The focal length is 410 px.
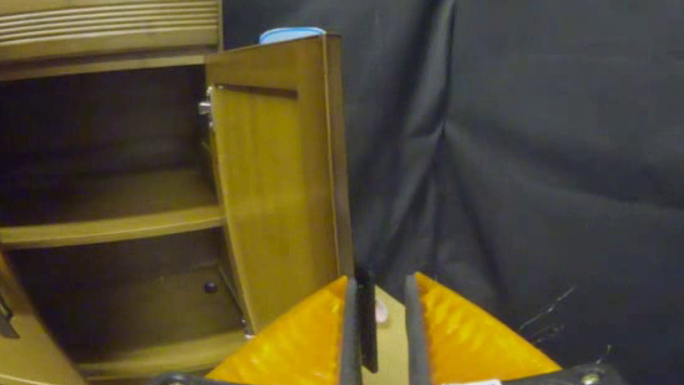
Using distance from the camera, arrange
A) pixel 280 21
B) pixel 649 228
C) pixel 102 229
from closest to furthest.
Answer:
pixel 102 229, pixel 649 228, pixel 280 21

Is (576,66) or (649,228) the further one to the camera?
(576,66)

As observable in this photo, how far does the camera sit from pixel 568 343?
0.807 m

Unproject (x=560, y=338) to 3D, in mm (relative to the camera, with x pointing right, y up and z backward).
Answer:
(511, -436, -828)

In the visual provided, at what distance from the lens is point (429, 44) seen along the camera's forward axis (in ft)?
3.090

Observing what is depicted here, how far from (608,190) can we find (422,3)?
67.6 centimetres

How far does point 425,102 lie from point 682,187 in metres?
0.657

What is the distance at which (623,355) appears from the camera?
0.674 metres

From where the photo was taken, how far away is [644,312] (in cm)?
63.1

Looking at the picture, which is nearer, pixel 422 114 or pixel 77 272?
pixel 77 272

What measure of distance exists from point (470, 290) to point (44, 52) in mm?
1142

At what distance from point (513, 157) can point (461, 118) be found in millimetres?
191

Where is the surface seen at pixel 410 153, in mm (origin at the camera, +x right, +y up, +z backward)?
(176, 110, -1018)

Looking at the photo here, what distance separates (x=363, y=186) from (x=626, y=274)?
25.61 inches

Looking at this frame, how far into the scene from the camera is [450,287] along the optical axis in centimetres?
115.9

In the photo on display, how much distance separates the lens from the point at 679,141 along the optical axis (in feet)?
1.746

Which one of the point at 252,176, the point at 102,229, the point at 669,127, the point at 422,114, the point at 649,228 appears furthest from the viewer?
the point at 422,114

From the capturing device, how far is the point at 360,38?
0.860 meters

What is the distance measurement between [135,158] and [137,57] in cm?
36.6

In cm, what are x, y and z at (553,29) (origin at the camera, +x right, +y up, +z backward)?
(45.7, 37.8, -70.5)

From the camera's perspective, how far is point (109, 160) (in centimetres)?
63.9

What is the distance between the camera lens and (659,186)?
0.582 m
